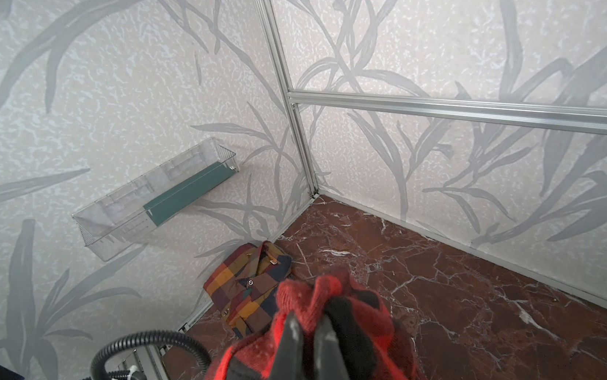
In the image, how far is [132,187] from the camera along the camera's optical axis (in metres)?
0.61

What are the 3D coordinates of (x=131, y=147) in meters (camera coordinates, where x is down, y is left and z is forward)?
(-0.095, 0.408, 0.586)

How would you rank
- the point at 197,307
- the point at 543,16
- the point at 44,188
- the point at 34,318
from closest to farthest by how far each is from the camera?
the point at 543,16 → the point at 44,188 → the point at 34,318 → the point at 197,307

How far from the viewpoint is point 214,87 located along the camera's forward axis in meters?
0.68

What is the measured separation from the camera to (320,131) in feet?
2.86

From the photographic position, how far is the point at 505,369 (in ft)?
1.62

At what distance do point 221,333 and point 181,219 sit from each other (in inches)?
12.51

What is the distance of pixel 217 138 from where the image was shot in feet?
2.40

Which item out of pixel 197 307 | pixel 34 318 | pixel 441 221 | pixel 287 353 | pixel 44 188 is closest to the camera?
pixel 287 353

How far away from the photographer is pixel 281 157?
928 millimetres

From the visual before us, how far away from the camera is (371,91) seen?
25.53 inches

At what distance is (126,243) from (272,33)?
679mm

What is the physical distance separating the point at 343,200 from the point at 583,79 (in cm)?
67.6

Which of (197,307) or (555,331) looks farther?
(197,307)

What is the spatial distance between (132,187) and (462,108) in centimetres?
76.8

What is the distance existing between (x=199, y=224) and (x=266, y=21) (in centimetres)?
60.6

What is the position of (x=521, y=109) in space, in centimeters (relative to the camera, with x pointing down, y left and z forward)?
(-13.6, -39.1, 43.9)

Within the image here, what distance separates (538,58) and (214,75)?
2.298 feet

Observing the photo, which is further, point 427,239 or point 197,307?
point 197,307

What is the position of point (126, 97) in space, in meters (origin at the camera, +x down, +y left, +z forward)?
(-0.195, 0.398, 0.552)

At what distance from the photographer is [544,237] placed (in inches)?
22.25

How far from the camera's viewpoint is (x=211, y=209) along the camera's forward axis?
782 mm

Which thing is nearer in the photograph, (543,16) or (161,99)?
(543,16)
